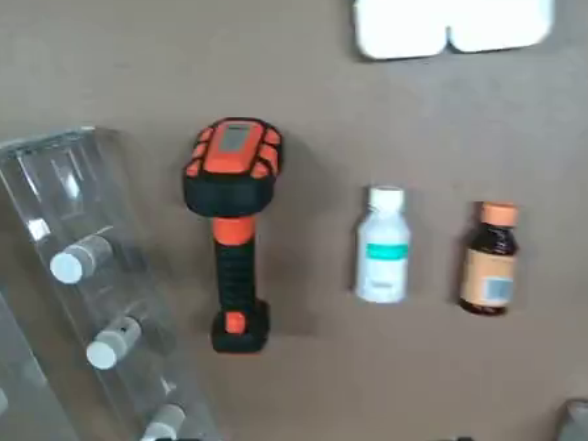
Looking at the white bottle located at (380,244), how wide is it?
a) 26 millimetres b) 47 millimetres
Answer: b)
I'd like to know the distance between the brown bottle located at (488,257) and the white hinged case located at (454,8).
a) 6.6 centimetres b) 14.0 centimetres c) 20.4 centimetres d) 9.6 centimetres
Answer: c)
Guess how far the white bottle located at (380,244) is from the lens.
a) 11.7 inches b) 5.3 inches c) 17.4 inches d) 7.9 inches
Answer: c)
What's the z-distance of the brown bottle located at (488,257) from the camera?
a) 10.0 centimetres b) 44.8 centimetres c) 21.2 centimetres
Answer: b)
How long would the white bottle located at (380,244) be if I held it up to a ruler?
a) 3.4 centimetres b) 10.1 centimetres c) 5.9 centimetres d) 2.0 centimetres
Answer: b)
